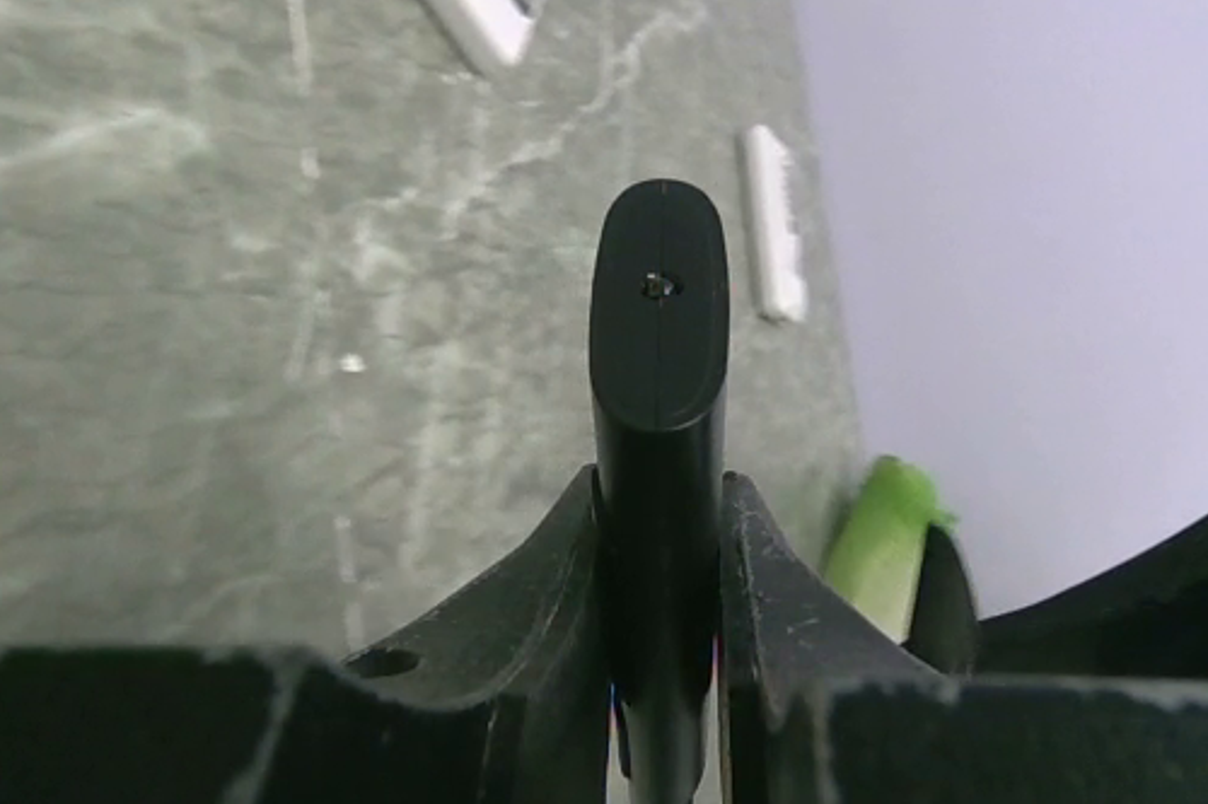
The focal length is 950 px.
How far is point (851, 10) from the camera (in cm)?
87.2
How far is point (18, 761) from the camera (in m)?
0.032
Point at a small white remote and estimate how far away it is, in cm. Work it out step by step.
Location: (769, 162)
Endpoints: (764, 125), (783, 320)
Apparent size = sqrt((783 - 764)^2 + (320 - 125)^2) = 196 px
Real size ≈ 13.5 cm
Depth = focal length * real size / apparent size = 950 * 13.5 / 196 = 65.4 cm
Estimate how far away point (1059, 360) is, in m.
0.788
